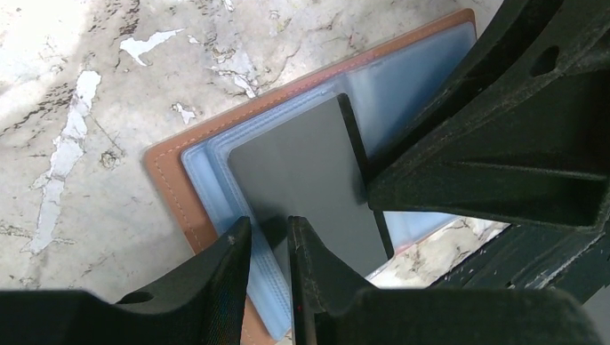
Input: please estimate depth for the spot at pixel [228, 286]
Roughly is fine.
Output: 90 mm
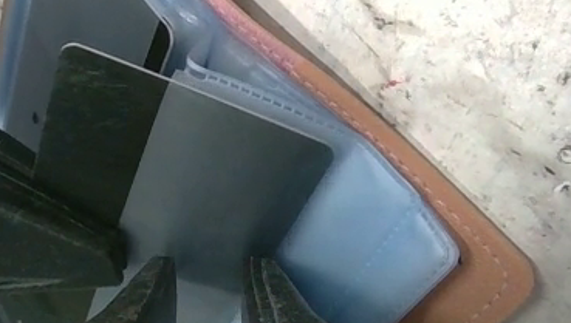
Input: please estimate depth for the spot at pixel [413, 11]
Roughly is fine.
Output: 117 mm
